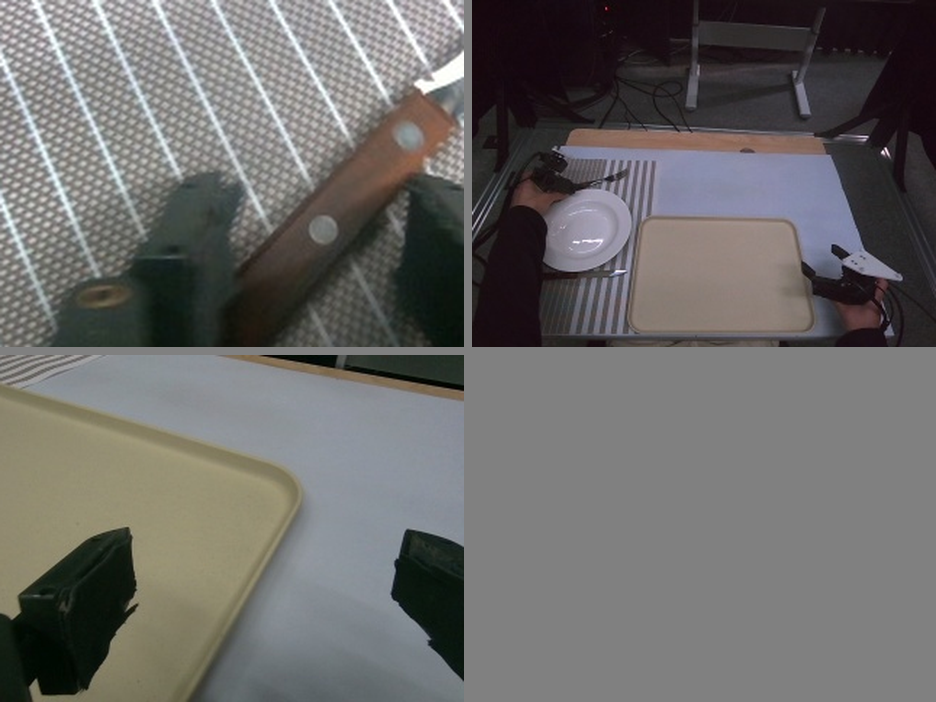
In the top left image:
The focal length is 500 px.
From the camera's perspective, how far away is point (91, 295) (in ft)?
0.23

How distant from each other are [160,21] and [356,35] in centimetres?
4.7

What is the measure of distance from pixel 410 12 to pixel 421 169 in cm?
4.5

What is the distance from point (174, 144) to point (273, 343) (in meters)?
0.05

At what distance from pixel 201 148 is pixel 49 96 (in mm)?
38

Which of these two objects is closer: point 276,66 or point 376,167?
point 376,167

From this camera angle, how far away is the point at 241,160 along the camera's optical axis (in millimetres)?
112

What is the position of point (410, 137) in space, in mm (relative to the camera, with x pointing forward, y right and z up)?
(95, 35, 7)

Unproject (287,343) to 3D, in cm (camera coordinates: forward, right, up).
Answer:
(10.3, 1.2, -3.6)

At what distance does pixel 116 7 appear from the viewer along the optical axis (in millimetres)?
123

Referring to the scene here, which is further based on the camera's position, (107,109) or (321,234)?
(107,109)

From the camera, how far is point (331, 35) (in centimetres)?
11.8

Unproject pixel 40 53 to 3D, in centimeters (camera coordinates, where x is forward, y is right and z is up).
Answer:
(12.1, -4.5, 2.8)

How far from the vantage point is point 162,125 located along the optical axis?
0.379 ft

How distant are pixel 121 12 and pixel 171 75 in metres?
0.02

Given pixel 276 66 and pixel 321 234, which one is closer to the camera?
pixel 321 234

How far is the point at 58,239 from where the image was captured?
0.366 ft

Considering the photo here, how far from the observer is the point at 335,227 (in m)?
0.09

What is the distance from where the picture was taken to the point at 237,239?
0.341 feet

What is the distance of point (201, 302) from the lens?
0.07 m

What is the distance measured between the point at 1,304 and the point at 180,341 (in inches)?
2.22
